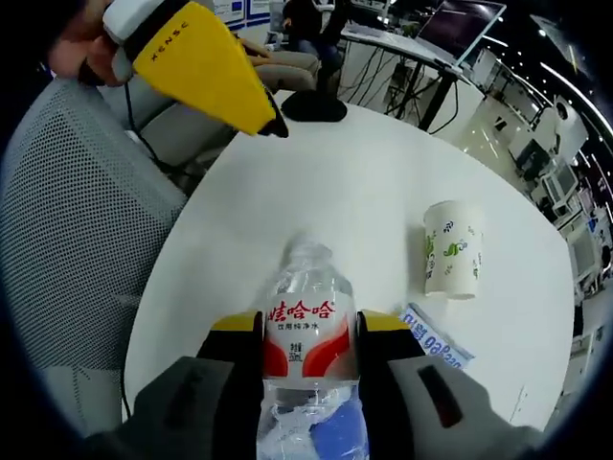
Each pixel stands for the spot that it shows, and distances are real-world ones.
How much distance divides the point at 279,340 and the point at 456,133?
6.935 feet

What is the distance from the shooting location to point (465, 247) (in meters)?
0.134

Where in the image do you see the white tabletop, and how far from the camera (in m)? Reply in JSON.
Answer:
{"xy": [364, 192], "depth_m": 0.220}

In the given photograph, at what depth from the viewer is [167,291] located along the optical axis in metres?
0.146

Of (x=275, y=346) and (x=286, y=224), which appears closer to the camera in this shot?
(x=275, y=346)

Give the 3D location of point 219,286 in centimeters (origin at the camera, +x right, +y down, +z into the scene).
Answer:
(-7.7, 5.1, 15.7)

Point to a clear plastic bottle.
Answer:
[308, 326]

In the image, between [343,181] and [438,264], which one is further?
[343,181]

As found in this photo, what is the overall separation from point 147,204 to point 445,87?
0.735 metres

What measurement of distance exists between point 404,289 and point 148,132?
1.234 m

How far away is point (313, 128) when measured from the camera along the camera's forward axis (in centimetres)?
26.6

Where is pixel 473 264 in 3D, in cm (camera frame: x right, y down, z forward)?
(13.9, 3.2, 12.8)

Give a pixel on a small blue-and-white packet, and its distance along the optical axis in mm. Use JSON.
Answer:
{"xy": [433, 335], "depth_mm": 134}

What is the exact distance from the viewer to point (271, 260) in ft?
0.568

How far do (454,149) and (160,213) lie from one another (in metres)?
0.485

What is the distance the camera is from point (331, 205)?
8.12 inches

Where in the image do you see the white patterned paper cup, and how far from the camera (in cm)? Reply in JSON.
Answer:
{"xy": [451, 249], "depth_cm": 14.1}

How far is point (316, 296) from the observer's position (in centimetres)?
9.1

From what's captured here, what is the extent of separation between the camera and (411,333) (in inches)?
2.98

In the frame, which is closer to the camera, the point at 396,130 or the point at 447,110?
the point at 396,130

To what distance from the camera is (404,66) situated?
3.316 feet
